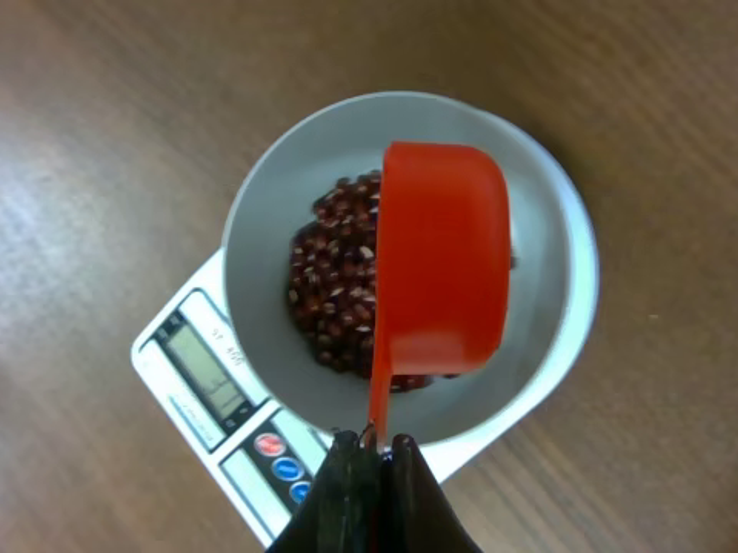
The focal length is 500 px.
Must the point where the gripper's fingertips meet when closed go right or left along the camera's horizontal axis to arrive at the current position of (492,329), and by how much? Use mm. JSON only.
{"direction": "right", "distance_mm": 25}

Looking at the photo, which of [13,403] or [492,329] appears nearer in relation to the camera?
[492,329]

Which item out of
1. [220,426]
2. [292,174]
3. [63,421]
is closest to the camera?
[292,174]

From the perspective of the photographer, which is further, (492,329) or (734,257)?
(734,257)

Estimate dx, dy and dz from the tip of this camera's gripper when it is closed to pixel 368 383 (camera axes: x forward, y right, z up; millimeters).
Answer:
(109, -3, -9)

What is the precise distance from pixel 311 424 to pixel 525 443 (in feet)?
0.384

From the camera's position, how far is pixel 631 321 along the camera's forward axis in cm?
22.7

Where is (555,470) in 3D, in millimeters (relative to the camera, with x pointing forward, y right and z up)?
(231, 88, -91)

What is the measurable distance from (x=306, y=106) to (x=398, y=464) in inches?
9.08

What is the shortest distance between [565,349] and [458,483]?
87 millimetres

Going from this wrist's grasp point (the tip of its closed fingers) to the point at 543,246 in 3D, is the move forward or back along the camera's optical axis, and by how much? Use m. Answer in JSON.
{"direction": "forward", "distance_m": 0.080}

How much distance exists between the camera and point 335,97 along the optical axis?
0.266m

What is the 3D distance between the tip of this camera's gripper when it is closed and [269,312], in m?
0.109

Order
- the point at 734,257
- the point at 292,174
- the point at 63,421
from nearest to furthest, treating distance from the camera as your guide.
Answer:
1. the point at 292,174
2. the point at 734,257
3. the point at 63,421

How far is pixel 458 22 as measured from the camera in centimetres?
25.3

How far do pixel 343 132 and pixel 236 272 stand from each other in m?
0.065

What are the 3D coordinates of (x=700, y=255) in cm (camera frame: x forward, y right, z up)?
(22.1, 15.1, 0.9)

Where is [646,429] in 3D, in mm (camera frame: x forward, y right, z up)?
(223, 127, -70)

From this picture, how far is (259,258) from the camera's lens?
0.632ft

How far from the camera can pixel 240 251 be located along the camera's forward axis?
185 millimetres

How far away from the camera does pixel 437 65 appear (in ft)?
0.834

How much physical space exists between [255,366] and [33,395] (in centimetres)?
20.8

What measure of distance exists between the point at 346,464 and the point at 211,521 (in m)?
0.234

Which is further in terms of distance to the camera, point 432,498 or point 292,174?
point 292,174

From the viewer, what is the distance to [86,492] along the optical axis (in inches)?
11.44

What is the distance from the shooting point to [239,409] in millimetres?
250

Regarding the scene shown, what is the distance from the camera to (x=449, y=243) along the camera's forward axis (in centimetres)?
10.9
